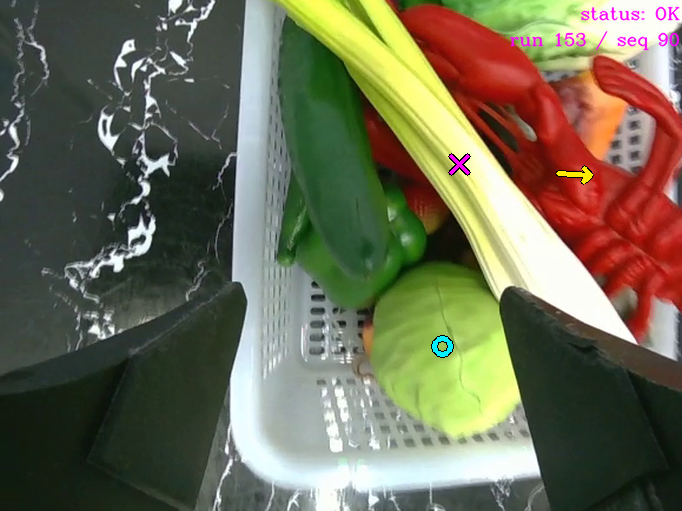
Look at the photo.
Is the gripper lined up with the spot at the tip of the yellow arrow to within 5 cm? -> Nope
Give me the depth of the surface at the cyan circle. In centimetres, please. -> 23 cm
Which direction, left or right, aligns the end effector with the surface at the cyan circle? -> Right
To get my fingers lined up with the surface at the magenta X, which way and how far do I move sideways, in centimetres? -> 4 cm to the right
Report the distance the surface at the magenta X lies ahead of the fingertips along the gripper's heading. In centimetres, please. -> 8 cm
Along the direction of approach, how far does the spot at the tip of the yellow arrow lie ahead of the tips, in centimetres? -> 9 cm
